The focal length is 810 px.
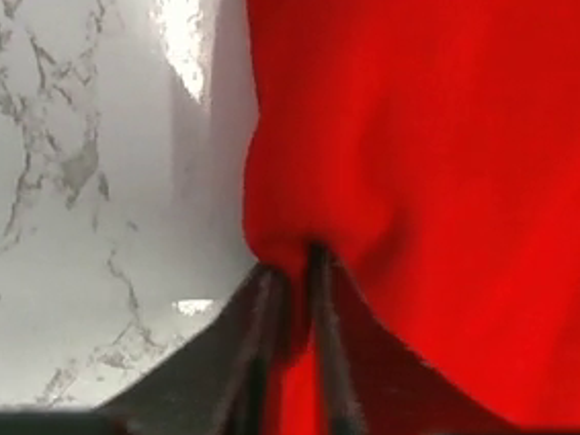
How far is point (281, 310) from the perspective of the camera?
14.2 centimetres

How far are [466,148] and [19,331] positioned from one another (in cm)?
8.8

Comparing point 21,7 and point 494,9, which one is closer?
point 21,7

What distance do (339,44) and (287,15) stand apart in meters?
0.01

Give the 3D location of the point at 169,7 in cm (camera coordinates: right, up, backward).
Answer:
(-1.9, 3.3, -12.3)

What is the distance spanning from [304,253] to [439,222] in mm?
29

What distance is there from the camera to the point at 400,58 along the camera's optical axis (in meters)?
0.14

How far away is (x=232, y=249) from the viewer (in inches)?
5.79

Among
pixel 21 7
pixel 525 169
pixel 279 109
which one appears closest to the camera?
pixel 21 7

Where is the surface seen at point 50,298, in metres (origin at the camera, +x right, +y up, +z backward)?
(-0.041, -0.014, -0.138)

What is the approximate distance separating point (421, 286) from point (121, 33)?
0.259 feet

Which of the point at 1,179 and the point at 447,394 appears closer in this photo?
the point at 447,394

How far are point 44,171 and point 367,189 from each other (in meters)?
0.06

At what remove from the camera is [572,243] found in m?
0.18

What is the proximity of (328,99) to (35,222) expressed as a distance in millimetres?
53

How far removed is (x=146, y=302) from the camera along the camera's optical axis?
0.478ft

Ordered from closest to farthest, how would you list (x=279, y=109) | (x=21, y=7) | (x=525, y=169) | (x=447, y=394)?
(x=447, y=394)
(x=21, y=7)
(x=279, y=109)
(x=525, y=169)

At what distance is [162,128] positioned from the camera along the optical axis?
0.432ft

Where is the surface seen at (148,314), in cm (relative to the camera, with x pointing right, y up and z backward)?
(-2.6, -1.7, -14.7)

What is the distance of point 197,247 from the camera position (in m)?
0.14

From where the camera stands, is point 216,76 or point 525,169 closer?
point 216,76

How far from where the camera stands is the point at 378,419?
0.257 ft

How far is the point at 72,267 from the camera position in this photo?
137mm
